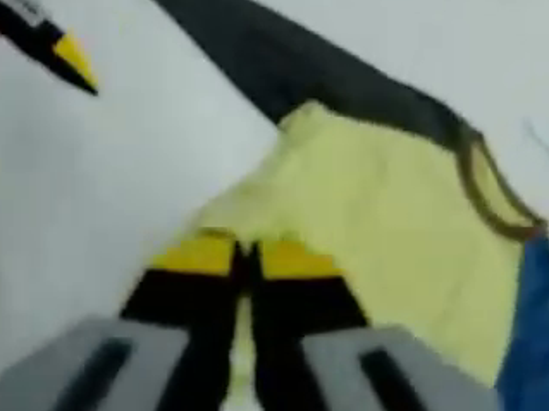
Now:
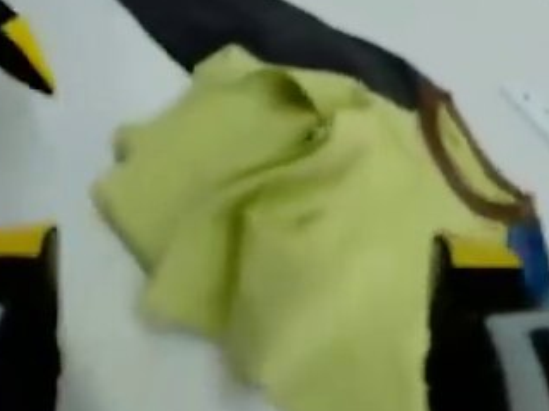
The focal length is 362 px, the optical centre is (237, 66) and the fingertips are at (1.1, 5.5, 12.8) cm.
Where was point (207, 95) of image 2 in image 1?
[293, 149]
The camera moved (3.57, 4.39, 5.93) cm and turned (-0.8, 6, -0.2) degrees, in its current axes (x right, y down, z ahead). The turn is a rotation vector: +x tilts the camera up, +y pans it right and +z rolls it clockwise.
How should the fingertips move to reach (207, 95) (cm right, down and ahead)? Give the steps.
In image 1: (293, 149)
Lens distortion: small
Without the rotation = (293, 149) rotated by (0.8, -6, 0.2) degrees = (254, 143)
Disparity in y = 143 - 95 = 48 px
Pixels from centre = 143 - 66 = 77 px
Depth = (focal length * move down - pixels from centre * move ahead) / disparity = (362 * 4.39 - 77 * 5.93) / 48 = (1589.18 - 456.61) / 48 = 1132.57 / 48 = 23.6 cm
Right of the camera = (x - centre x) * depth / focal length = (207 - 237) * 23.6 / 362 = -2.0 cm
Down from the camera = (y - centre y) * depth / focal length = (95 - 66) * 23.6 / 362 = 1.9 cm
Offset = (right, down, depth) - fingertips = (-2.0, 1.9, 23.6) - (1.1, 5.5, 12.8) = (-3.1, -3.6, 10.8) cm
Between the fingers? no
